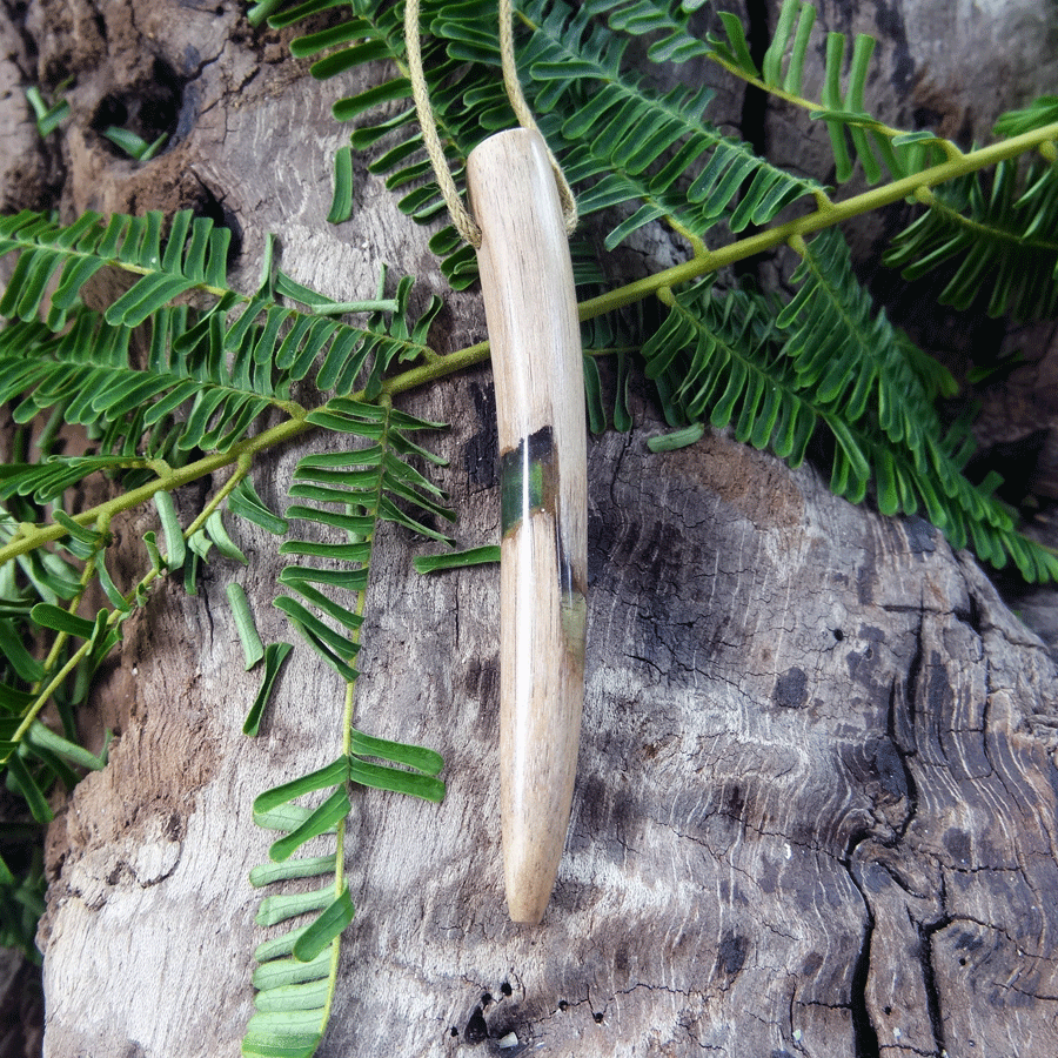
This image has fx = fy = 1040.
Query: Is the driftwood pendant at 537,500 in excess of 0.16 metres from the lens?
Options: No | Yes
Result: No
